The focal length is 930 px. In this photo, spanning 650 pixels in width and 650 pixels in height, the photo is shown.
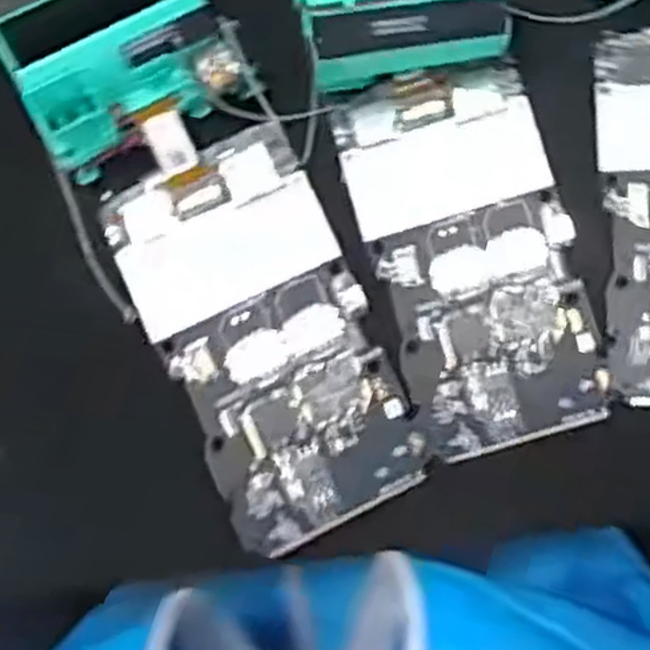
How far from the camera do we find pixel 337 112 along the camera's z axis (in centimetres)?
31.9

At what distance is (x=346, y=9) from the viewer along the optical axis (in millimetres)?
267

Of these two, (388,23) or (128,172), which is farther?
(128,172)

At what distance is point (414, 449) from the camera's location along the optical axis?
1.012 ft

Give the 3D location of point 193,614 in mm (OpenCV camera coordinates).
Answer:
(-41, 92, 325)

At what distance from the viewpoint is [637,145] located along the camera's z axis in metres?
0.30

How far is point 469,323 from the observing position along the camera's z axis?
30.8 cm

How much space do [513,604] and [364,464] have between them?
0.204 ft

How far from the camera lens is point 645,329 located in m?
0.29

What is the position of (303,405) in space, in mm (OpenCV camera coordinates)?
(-6, 25, 311)

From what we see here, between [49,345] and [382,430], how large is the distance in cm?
11.5

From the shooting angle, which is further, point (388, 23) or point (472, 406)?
point (472, 406)

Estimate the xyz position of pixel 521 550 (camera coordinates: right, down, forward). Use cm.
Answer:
(8.6, 9.6, 41.3)

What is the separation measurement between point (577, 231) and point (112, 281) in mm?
155

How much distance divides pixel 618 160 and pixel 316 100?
10.8cm

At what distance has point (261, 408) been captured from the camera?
312 millimetres

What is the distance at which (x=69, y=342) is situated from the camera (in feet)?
1.09

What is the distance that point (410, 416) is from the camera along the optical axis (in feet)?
1.02

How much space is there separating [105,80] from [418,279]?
11.8 centimetres
